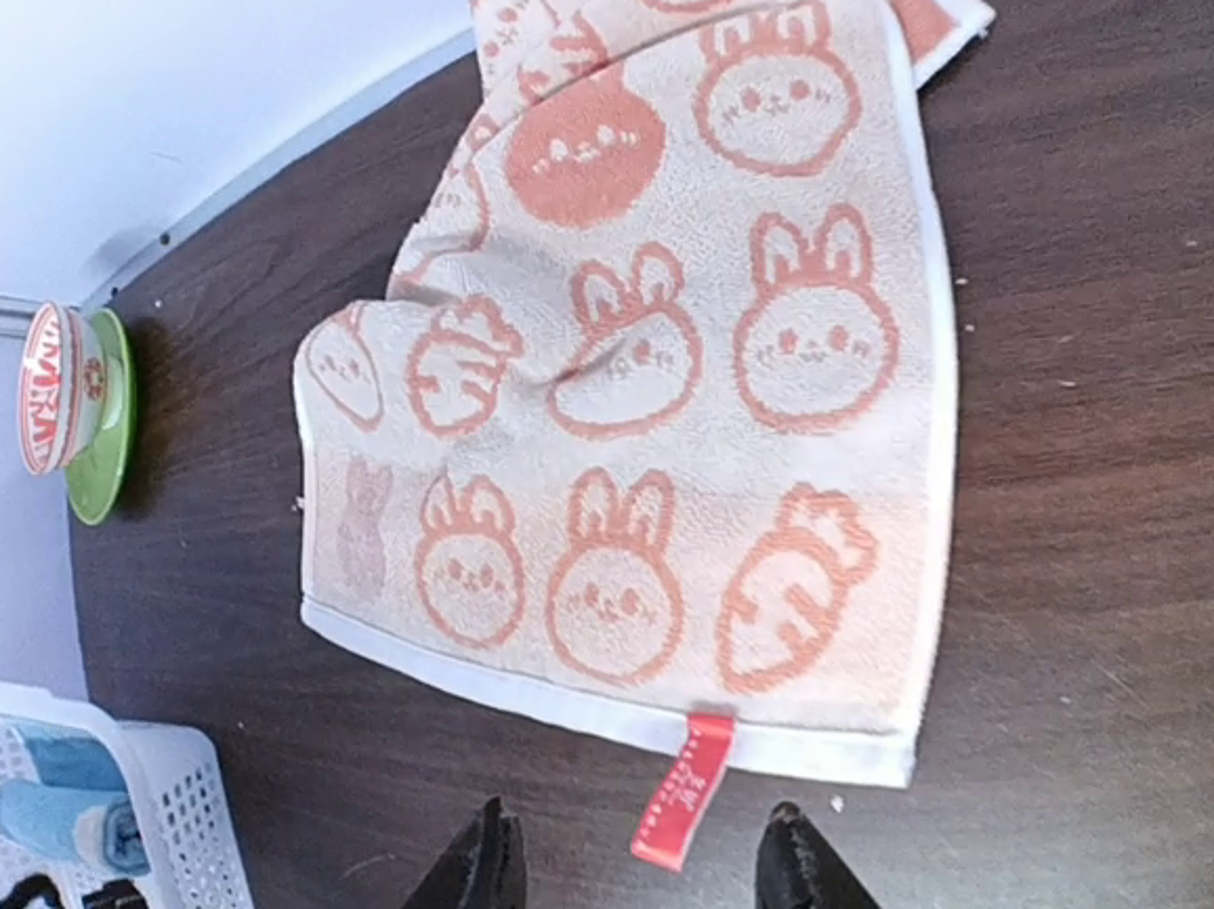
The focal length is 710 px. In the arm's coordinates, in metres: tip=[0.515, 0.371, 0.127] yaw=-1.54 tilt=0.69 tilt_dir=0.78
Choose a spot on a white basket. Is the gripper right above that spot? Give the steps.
White basket: pixel (198, 895)
Spot straight below the gripper: (831, 670)
Offset right in the picture ≈ -0.321 m
Offset up in the picture ≈ -0.172 m
Picture right, in the arm's axes = (cos(yaw), sin(yaw)) = (cos(-1.54), sin(-1.54)) = (0.031, -1.000)
Picture up, in the arm's axes = (-sin(yaw), cos(yaw)) = (1.000, 0.031)
Move = offset right × picture right + offset up × picture up = -0.321 × (0.031, -1.000) + (-0.172) × (1.000, 0.031) = (-0.182, 0.316) m
New position = tip + move = (0.515, 0.371) + (-0.182, 0.316) = (0.333, 0.687) m
Length of the move = √((-0.182)² + 0.316²) = 0.365 m
Lined up (within 0.02 m)? 0.365 ≥ 0.02, so no
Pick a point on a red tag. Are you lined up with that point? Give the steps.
Red tag: pixel (673, 815)
Spot straight below the gripper: (831, 670)
Offset right in the picture ≈ -0.037 m
Offset up in the picture ≈ -0.040 m
Picture right, in the arm's axes = (cos(yaw), sin(yaw)) = (cos(-1.54), sin(-1.54)) = (0.031, -1.000)
Picture up, in the arm's axes = (-sin(yaw), cos(yaw)) = (1.000, 0.031)
Move = offset right × picture right + offset up × picture up = -0.037 × (0.031, -1.000) + (-0.040) × (1.000, 0.031) = (-0.041, 0.036) m
New position = tip + move = (0.515, 0.371) + (-0.041, 0.036) = (0.474, 0.407) m
Length of the move = √((-0.041)² + 0.036²) = 0.055 m
Lined up (within 0.02 m)? 0.055 ≥ 0.02, so no
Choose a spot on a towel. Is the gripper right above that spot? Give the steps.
Towel: pixel (631, 439)
Spot straight below the gripper: (831, 670)
Offset right in the picture ≈ -0.060 m
Offset up in the picture ≈ 0.069 m
Picture right, in the arm's axes = (cos(yaw), sin(yaw)) = (cos(-1.54), sin(-1.54)) = (0.031, -1.000)
Picture up, in the arm's axes = (-sin(yaw), cos(yaw)) = (1.000, 0.031)
Move = offset right × picture right + offset up × picture up = -0.060 × (0.031, -1.000) + 0.069 × (1.000, 0.031) = (0.067, 0.062) m
New position = tip + move = (0.515, 0.371) + (0.067, 0.062) = (0.582, 0.433) m
Length of the move = √(0.067² + 0.062²) = 0.091 m
Lined up (within 0.02 m)? 0.091 ≥ 0.02, so no
